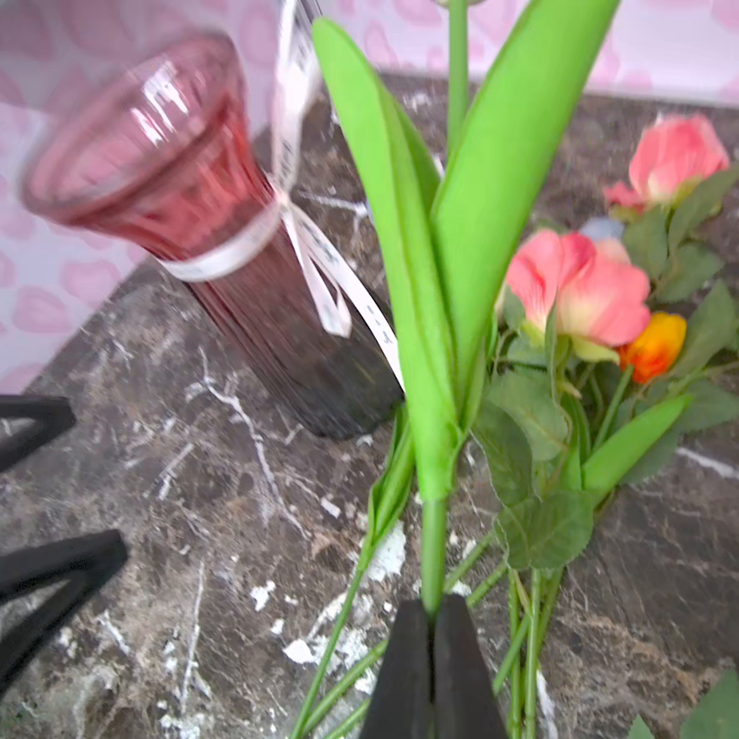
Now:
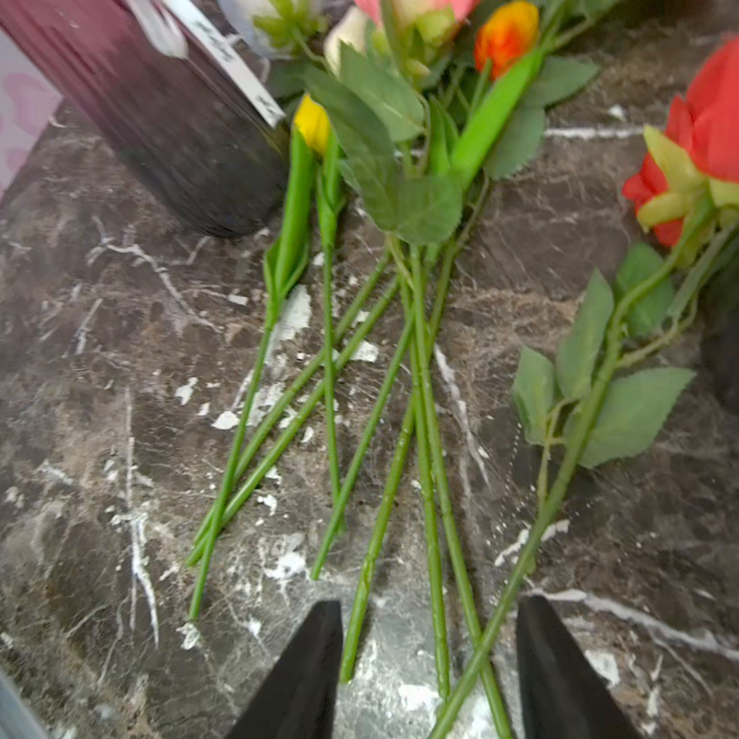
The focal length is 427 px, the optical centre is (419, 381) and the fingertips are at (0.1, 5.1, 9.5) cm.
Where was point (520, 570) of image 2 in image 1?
out of view
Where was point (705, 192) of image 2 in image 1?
out of view
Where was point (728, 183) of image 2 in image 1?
out of view
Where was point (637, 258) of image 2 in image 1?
out of view
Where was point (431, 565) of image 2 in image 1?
out of view
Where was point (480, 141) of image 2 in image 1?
[617, 464]
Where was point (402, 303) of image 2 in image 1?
[507, 601]
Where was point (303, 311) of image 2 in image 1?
[397, 553]
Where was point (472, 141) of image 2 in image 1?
[607, 459]
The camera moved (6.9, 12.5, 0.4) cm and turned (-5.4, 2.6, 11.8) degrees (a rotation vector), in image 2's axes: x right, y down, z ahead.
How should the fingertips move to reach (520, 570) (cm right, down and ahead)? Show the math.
Match in image 1: out of view, so can't triangulate
Depth ≈ 17.8 cm
Right of the camera ≈ 4.2 cm
Down from the camera ≈ 7.3 cm
Offset = (right, down, depth) − fingertips = (4.2, 7.3, 17.8) − (0.1, 5.1, 9.5) = (4.1, 2.2, 8.3) cm
Is that point where the fingertips would close? no
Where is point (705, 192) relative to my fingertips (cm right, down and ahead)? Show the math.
Match in image 1: out of view, so can't triangulate
Depth ≈ 18.7 cm
Right of the camera ≈ 12.6 cm
Down from the camera ≈ -7.8 cm
Offset = (right, down, depth) − fingertips = (12.6, -7.8, 18.7) − (0.1, 5.1, 9.5) = (12.5, -12.9, 9.2) cm
Is that point where the fingertips would close? no
